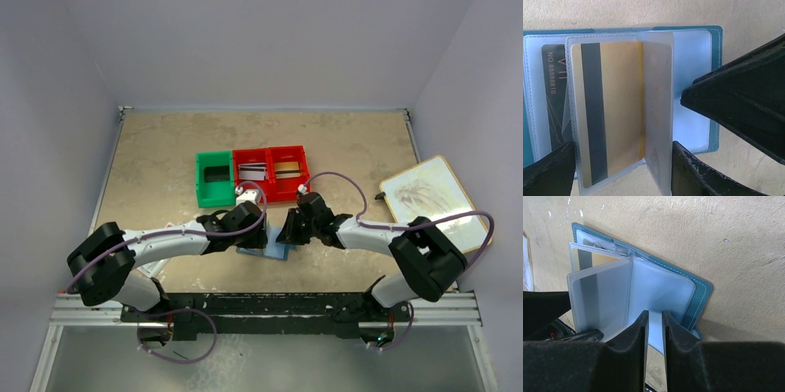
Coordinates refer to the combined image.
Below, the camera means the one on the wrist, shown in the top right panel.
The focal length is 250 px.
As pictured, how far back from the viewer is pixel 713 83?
0.523ft

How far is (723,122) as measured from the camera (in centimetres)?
16.5

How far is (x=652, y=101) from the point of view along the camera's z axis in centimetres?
15.6

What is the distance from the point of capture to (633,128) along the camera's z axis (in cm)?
17.1

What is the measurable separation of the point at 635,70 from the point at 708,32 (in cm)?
7.2

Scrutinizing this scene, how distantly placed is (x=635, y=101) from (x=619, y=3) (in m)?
0.066

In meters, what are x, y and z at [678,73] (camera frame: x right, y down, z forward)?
(0.019, -0.018, 0.195)

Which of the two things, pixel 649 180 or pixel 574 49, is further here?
pixel 649 180

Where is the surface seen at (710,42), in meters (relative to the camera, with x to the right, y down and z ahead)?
(0.043, -0.043, 0.200)

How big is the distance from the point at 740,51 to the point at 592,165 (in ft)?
0.489

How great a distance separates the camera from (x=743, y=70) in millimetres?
145

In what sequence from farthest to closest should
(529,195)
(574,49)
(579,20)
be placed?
(579,20)
(574,49)
(529,195)

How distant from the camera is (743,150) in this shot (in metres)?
0.242

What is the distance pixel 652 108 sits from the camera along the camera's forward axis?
15.7 cm

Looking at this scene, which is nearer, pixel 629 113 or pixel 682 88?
pixel 629 113

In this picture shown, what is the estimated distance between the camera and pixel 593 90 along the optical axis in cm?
14.6

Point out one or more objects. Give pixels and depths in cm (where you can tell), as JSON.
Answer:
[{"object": "gold card", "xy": [619, 109], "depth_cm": 16.0}, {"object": "dark card", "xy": [553, 86], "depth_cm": 16.1}, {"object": "clear sleeve", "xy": [658, 109]}]
